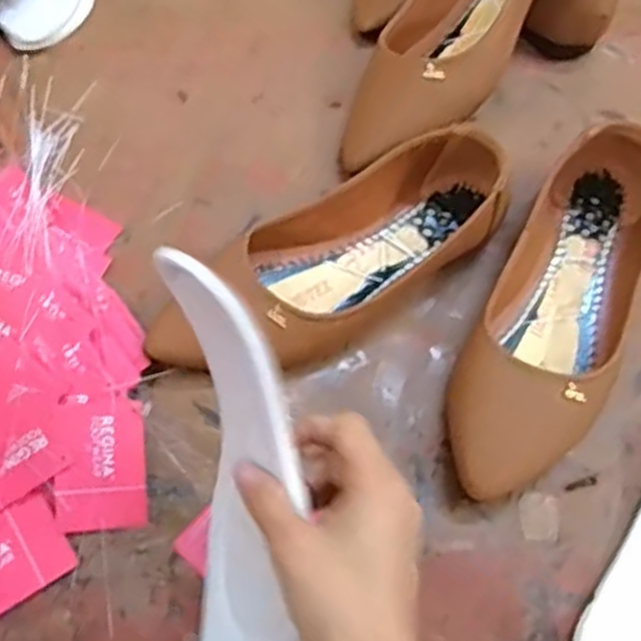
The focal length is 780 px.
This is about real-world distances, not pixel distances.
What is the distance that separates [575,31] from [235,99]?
24.4 cm

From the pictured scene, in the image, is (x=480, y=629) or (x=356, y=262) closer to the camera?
(x=480, y=629)

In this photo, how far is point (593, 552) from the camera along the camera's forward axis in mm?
463

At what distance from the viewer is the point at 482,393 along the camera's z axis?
0.47 metres

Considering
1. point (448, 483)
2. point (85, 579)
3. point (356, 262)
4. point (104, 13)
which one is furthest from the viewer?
point (104, 13)

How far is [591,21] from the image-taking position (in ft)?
1.88

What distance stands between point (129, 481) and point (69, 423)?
0.163ft

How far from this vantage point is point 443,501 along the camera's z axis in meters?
0.47

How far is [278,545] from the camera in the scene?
33.8 centimetres

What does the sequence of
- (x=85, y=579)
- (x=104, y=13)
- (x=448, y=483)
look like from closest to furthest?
(x=85, y=579)
(x=448, y=483)
(x=104, y=13)

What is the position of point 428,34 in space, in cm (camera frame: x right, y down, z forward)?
(7.5, -20.3, 57.5)

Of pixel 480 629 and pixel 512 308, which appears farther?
pixel 512 308

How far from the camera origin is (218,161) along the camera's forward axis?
21.46 inches

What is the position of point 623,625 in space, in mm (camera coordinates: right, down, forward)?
(162, 166, 440)

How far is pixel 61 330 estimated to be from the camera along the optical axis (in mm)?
459

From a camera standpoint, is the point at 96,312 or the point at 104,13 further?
the point at 104,13

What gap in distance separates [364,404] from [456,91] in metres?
0.21

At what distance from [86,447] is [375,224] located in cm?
23.8

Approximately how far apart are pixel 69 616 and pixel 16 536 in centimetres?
5.5

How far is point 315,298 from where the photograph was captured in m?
0.51

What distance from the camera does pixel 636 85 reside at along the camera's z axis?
610 millimetres

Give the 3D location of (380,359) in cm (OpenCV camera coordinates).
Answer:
(3.7, 2.6, 50.3)

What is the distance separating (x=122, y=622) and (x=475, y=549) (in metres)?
0.20
